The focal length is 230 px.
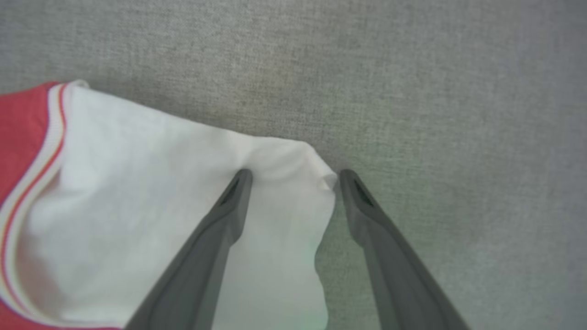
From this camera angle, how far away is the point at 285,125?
104 mm

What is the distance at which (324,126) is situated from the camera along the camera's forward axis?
106 millimetres

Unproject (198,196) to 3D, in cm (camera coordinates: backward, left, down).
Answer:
(-10.0, 4.2, 1.5)

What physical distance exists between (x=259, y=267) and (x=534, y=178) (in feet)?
0.543

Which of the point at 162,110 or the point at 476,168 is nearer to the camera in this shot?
the point at 162,110

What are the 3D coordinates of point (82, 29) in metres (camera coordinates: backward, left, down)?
(-0.090, 0.089, -0.057)

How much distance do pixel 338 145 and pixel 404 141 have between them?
0.113 feet

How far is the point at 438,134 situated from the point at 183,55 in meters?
0.127

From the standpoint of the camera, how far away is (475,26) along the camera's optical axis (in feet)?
0.358

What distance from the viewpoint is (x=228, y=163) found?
10.0 cm

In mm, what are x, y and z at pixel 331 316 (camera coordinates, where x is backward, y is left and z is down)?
(-122, -22, 86)

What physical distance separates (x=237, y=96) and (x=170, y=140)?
0.034 metres

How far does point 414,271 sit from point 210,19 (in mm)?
121

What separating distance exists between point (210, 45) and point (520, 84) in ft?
0.531

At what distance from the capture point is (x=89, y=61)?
0.092 metres

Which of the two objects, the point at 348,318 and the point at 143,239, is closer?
the point at 143,239

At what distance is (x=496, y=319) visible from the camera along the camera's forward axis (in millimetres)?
139

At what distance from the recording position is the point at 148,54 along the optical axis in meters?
0.094

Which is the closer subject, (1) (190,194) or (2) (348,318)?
(1) (190,194)

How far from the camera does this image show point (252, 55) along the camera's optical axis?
9.8 centimetres

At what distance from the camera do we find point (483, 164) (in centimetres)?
11.9
